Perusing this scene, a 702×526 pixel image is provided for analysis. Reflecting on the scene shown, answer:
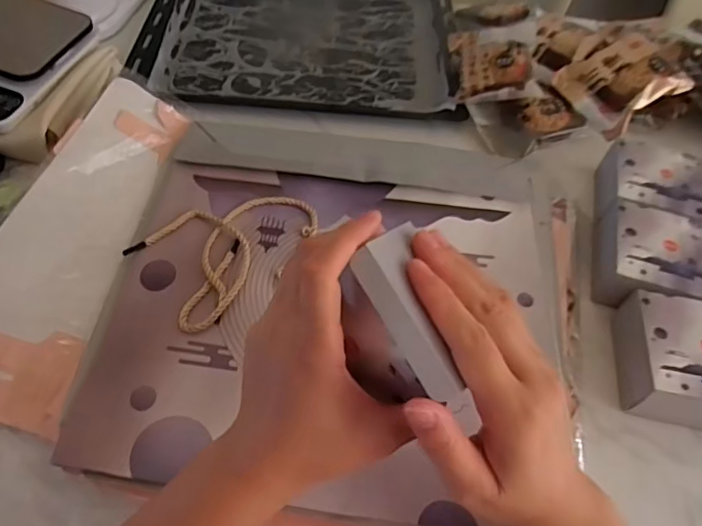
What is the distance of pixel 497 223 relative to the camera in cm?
49.5

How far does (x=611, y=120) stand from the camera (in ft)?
1.912

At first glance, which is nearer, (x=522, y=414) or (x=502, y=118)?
(x=522, y=414)

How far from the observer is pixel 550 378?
0.272 metres

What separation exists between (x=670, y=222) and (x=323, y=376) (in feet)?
1.220

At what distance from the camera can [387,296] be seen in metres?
0.270

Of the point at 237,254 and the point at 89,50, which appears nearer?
the point at 237,254

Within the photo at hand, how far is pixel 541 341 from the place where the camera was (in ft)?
1.445

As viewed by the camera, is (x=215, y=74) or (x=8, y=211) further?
(x=215, y=74)

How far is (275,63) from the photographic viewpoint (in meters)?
0.633

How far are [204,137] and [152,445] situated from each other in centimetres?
29.7

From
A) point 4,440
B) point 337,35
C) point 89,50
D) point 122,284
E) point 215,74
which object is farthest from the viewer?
point 337,35

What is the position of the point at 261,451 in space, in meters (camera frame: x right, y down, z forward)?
(-0.047, 0.097, 0.281)

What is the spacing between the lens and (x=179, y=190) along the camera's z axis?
486 mm

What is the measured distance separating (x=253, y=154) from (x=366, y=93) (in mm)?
177

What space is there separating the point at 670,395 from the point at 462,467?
223mm

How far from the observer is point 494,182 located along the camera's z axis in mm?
524

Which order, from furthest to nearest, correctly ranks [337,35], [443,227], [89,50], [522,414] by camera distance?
[337,35]
[89,50]
[443,227]
[522,414]

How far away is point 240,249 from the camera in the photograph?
0.450 m

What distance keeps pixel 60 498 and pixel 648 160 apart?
22.24 inches

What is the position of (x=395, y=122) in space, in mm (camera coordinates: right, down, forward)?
(48, -156, 594)

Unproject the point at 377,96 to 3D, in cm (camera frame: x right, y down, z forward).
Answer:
(3.0, -19.3, 61.5)

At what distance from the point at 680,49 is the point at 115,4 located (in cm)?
66.8
